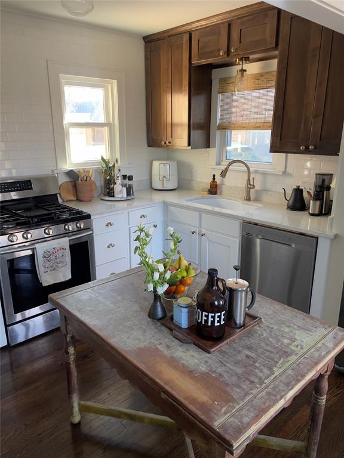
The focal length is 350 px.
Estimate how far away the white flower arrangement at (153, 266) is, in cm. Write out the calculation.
Edge pixels: (151, 228), (151, 292)
Physical size ≈ 26.7 cm
Apparent size = 292 - 228 = 64 px
Depth = focal length × physical size / apparent size = 350 × 26.7 / 64 = 146.0 cm
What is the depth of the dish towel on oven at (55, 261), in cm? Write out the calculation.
Edge pixels: (53, 239), (52, 284)
Physical size ≈ 34.8 cm
Apparent size = √((53 - 52)² + (284 - 239)²) = 45 px
Depth = focal length × physical size / apparent size = 350 × 34.8 / 45 = 270.7 cm
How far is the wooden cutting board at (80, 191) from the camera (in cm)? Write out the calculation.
Edge pixels: (59, 192), (96, 190)
Physical size ≈ 36.3 cm
Apparent size = √((96 - 59)² + (192 - 190)²) = 37 px
Depth = focal length × physical size / apparent size = 350 × 36.3 / 37 = 343.4 cm
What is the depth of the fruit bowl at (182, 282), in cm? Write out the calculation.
Edge pixels: (198, 266), (166, 299)
Physical size ≈ 20.5 cm
Apparent size = √((198 - 166)² + (299 - 266)²) = 46 px
Depth = focal length × physical size / apparent size = 350 × 20.5 / 46 = 156.0 cm
